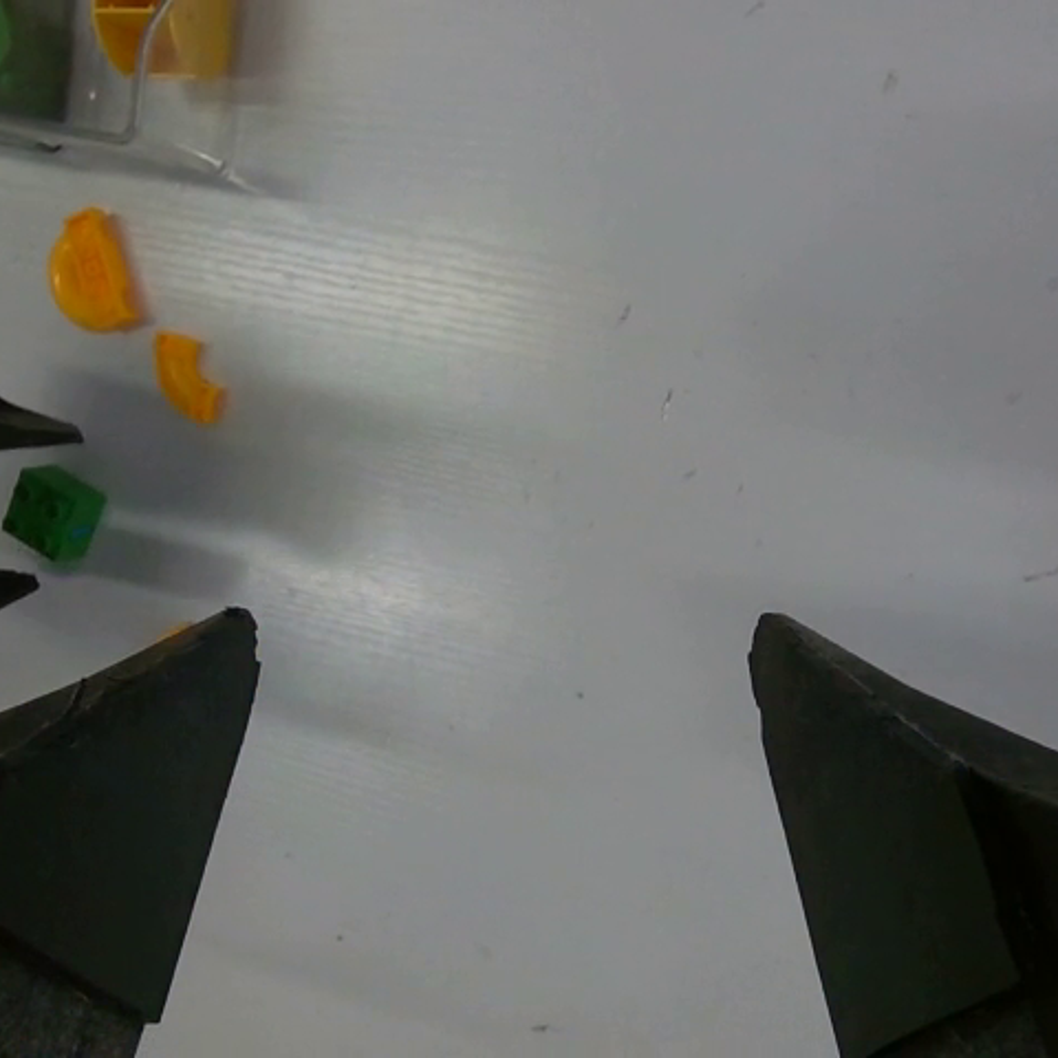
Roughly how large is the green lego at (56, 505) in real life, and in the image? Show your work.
Real size ~ 3.8 cm
Edge pixels: (38, 552), (70, 472)
Size in the image = sqrt((70 - 38)**2 + (552 - 472)**2) = 86 px
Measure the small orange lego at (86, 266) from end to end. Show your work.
Real size ~ 4.9 cm
Edge pixels: (71, 216), (106, 330)
Size in the image = sqrt((106 - 71)**2 + (330 - 216)**2) = 119 px
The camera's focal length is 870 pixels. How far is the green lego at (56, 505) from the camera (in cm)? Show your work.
Depth = focal length * real size / size in the image = 870 * 3.8 / 86 = 38.4 cm
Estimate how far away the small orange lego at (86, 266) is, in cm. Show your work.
Depth = focal length * real size / size in the image = 870 * 4.9 / 119 = 35.8 cm
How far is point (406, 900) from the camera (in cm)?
38.7
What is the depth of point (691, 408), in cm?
32.9
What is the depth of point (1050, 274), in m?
0.29
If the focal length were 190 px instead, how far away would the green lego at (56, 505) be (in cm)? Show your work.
Depth = focal length * real size / size in the image = 190 * 3.8 / 86 = 8.4 cm
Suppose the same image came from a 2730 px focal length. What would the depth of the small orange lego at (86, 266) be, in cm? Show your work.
Depth = focal length * real size / size in the image = 2730 * 4.9 / 119 = 112.4 cm
